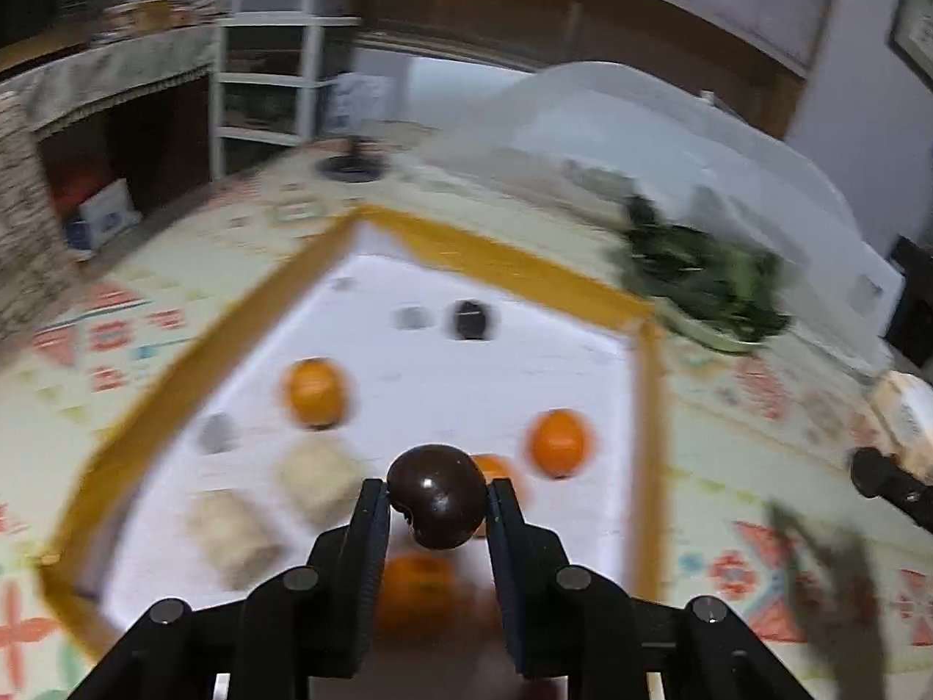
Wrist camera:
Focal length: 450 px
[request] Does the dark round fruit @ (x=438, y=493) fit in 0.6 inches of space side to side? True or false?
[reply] False
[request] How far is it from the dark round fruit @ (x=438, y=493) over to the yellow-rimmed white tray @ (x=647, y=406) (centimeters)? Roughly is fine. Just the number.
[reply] 18
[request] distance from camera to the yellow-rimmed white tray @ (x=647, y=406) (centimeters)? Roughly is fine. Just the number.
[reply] 25
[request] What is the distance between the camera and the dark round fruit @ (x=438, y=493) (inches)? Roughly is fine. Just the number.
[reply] 5
